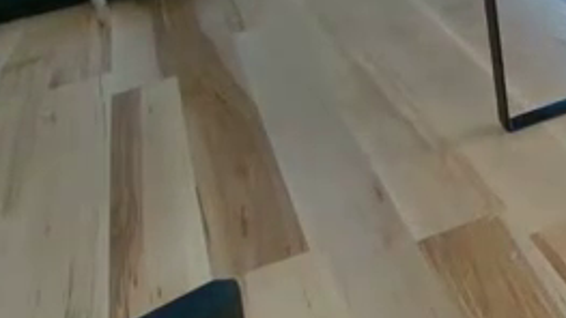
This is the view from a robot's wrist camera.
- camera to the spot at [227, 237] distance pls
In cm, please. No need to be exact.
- 34 cm.
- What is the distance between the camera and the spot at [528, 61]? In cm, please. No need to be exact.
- Around 41 cm.
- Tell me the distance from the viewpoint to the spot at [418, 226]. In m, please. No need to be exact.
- Depth: 0.31 m.
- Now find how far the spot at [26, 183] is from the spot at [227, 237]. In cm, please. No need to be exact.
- approx 15 cm
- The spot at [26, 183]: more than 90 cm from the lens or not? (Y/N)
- N
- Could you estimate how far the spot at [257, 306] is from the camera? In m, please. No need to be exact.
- Somewhere near 0.30 m.
